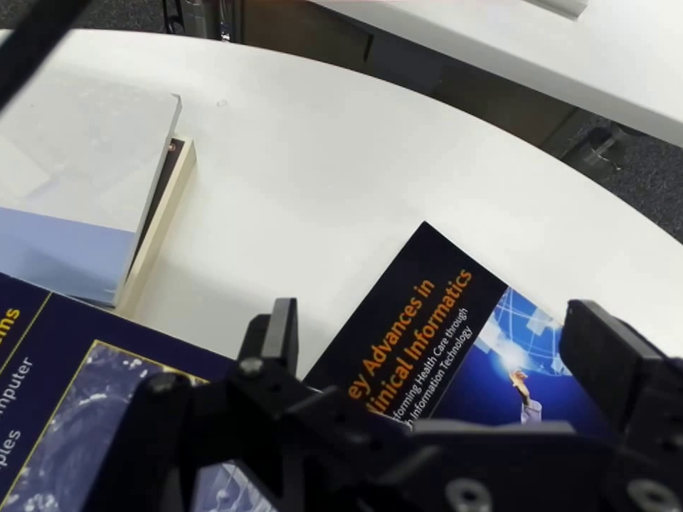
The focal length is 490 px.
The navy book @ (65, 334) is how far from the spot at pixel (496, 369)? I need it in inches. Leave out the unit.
9.8
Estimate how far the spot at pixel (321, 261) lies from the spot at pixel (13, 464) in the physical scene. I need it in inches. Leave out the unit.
7.8
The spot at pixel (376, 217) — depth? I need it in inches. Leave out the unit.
14.0
